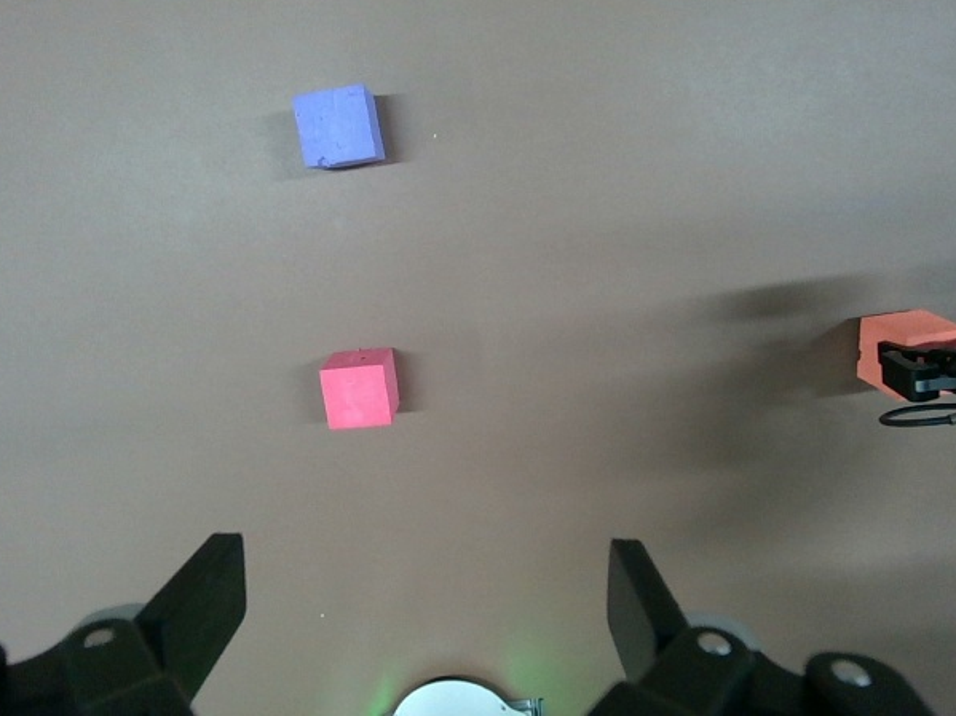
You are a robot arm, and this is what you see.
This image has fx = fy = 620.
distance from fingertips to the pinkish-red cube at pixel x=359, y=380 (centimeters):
41
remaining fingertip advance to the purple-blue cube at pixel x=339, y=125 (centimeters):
37
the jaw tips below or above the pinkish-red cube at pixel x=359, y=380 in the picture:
below
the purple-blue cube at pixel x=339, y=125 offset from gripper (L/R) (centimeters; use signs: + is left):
10
